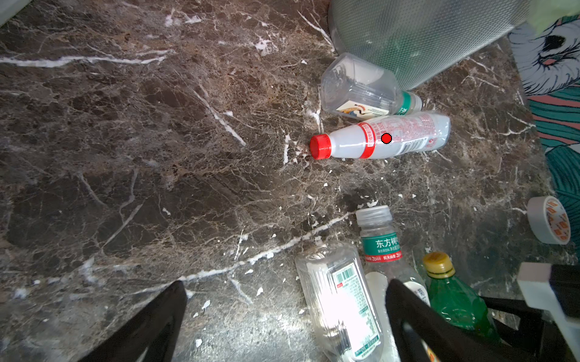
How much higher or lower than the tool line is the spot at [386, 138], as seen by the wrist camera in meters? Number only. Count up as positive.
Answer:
0.01
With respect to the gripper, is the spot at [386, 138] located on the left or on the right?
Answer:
right
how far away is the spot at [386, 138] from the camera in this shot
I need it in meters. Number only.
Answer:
0.26
